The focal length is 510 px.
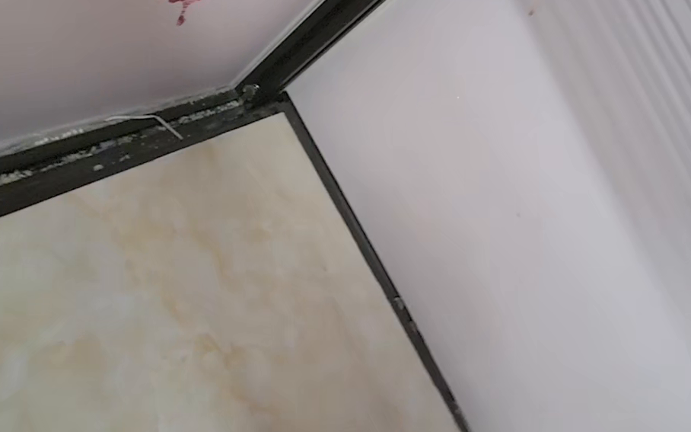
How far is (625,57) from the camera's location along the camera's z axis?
405mm

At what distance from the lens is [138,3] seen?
0.981ft

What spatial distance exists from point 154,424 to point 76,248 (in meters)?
0.11

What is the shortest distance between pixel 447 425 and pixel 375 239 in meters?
0.18

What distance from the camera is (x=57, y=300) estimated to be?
0.937 feet

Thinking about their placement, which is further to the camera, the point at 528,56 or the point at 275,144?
the point at 275,144

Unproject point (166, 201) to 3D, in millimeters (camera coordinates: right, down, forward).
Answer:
(-136, -11, 368)

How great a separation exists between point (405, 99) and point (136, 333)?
0.31 m

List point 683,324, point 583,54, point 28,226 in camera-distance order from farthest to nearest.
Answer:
1. point 683,324
2. point 583,54
3. point 28,226

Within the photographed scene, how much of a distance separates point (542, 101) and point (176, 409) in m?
0.36

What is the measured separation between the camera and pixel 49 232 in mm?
296

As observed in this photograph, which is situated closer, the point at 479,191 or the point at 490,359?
the point at 479,191

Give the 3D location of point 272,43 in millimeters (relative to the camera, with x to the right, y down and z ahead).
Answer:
(-73, -159, 488)

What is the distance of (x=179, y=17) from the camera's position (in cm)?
34.3

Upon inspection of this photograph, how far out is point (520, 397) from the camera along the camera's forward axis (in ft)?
1.79

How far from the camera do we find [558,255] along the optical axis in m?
0.48

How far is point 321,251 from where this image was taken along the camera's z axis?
47.5 cm

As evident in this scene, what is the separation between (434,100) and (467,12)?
75 millimetres

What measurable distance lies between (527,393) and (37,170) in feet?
1.59

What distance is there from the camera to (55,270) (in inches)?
11.44

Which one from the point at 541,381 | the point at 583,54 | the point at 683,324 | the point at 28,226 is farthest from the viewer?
the point at 541,381

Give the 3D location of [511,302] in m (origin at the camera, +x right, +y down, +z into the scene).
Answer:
(0.153, 0.075, 0.517)

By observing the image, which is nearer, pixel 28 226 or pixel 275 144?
pixel 28 226
